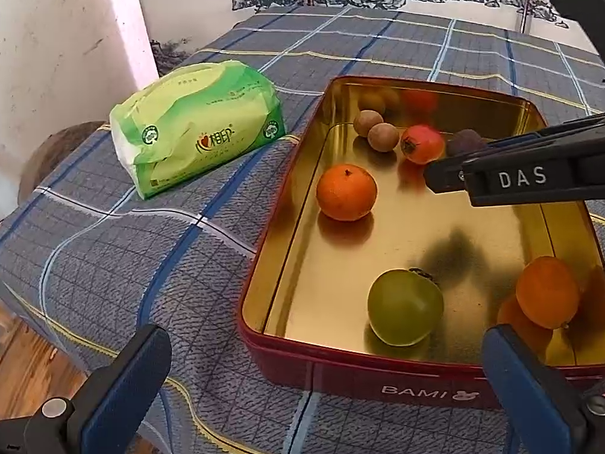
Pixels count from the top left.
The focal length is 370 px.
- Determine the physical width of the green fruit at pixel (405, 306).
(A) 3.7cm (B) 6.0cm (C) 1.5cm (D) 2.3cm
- (A)
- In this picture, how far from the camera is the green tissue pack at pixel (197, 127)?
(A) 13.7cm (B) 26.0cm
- (B)
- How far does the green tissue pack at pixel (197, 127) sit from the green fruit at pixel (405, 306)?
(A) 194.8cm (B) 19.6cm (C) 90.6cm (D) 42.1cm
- (B)
